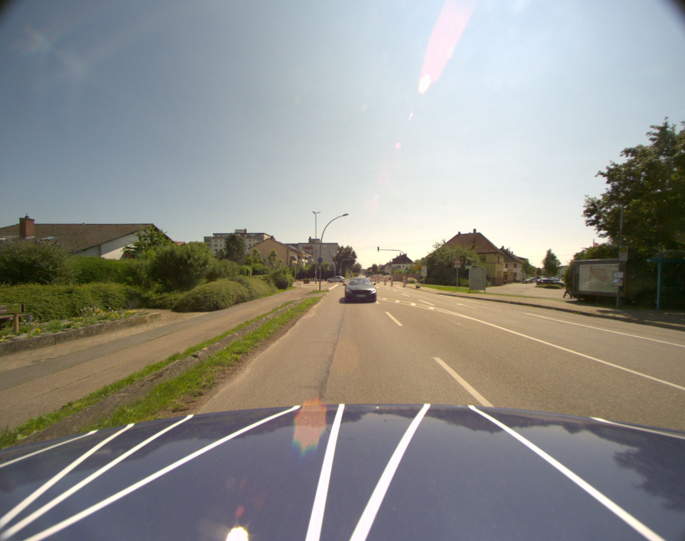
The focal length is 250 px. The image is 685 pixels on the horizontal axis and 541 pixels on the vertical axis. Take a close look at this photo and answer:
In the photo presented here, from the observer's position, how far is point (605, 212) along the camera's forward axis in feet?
46.8

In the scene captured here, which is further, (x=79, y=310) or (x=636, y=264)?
(x=636, y=264)

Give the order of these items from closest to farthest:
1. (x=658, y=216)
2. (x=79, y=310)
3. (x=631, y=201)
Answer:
(x=79, y=310)
(x=658, y=216)
(x=631, y=201)

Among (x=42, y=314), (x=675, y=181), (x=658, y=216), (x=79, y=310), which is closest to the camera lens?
(x=42, y=314)

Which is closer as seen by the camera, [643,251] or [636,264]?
[636,264]

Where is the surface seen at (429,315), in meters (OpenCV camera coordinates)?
(3.57, 1.85, 10.25)

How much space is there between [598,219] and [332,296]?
17077 mm

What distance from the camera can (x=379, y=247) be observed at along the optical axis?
1800 inches

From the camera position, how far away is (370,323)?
8542 mm

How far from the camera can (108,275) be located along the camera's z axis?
56.0ft

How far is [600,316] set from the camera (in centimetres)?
1113

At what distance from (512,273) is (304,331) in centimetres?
7754

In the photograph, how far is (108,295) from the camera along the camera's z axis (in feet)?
40.3

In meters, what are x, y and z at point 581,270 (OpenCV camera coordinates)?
(14.31, 0.03, 15.12)

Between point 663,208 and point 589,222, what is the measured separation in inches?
115

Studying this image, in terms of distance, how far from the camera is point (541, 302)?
15.7 metres

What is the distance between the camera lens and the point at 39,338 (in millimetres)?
6481

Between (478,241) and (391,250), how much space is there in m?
23.6

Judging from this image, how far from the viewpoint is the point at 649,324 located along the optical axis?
365 inches

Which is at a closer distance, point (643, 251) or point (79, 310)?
point (79, 310)

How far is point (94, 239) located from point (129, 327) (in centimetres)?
2158

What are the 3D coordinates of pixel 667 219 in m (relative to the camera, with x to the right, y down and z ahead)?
(14.85, -2.32, 11.61)

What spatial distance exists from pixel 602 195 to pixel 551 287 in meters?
35.2
